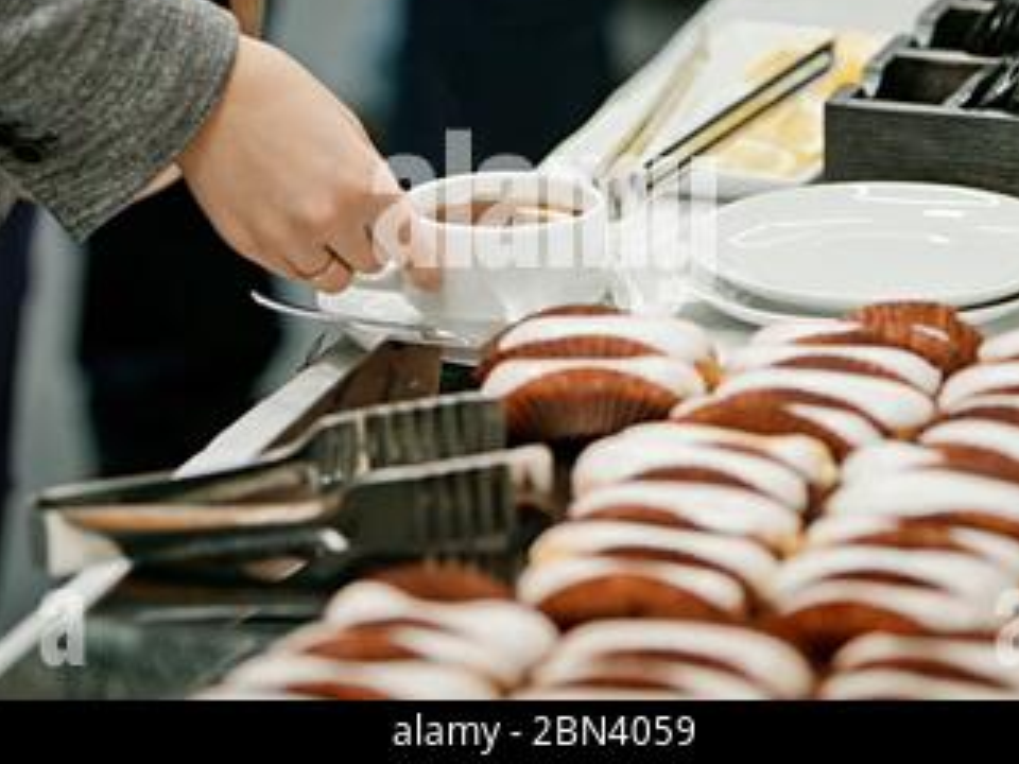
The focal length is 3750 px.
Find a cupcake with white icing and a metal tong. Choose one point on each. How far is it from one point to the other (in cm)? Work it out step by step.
Cupcake with white icing: pixel (676, 660), depth ≈ 130.1 cm
Metal tong: pixel (316, 498), depth ≈ 138.5 cm
Difference across the image ≈ 14.0 cm
Depth difference = 138.5 - 130.1 = 8.4 cm
Straight-line distance = √(difference across the image² + depth difference²) = √(14.0² + 8.4²) = 16.3 cm
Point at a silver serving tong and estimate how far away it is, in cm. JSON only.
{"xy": [265, 479], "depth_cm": 139.1}
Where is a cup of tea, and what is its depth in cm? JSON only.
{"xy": [507, 246], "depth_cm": 166.7}
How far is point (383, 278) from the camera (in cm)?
169.1
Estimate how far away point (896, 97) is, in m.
1.92
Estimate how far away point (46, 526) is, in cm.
135.9
